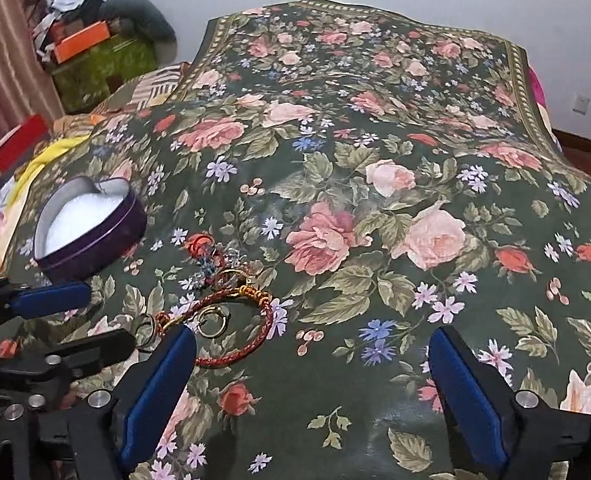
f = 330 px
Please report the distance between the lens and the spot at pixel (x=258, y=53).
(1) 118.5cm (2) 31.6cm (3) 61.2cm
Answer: (3) 61.2cm
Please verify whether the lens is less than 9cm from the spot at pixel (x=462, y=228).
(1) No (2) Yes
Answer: (1) No
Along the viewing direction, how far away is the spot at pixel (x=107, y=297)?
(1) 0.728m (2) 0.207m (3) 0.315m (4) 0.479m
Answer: (2) 0.207m
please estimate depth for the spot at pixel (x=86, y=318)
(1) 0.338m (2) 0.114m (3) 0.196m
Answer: (3) 0.196m
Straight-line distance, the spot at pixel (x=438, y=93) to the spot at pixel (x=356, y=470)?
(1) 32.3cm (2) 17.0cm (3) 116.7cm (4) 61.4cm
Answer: (4) 61.4cm
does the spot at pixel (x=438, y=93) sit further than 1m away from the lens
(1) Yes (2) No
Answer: (2) No
